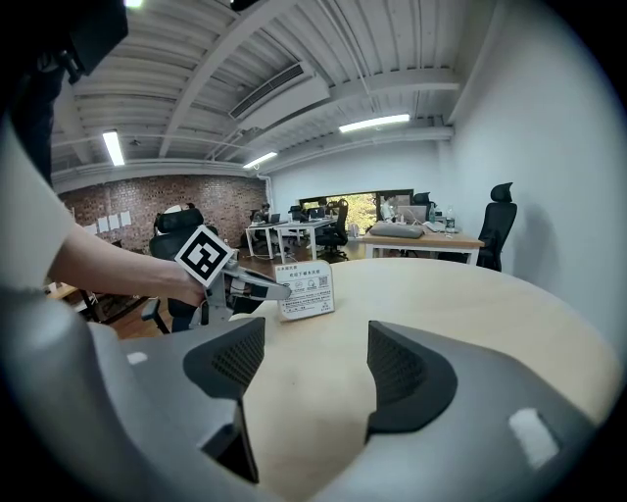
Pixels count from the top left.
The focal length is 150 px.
camera depth of point 438,191 (centimeters):
264
camera range to point 425,161 (centimeters):
255
point 275,215 or point 268,297 farther away:
point 275,215
estimated depth of point 401,198 (centimeters):
321
point 297,117 distance to camera (centimeters):
196
point 203,139 camera distance (centimeters):
187
